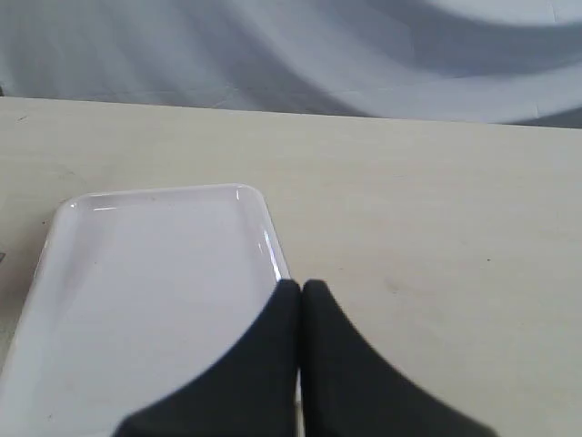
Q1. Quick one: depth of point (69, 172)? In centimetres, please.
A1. 49.8cm

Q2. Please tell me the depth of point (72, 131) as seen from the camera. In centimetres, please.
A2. 57.9cm

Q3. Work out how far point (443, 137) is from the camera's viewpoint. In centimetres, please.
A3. 63.1cm

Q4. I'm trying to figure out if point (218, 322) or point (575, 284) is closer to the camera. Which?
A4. Point (218, 322)

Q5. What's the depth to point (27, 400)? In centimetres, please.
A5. 28.0cm

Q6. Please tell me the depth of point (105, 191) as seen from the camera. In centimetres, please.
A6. 46.6cm

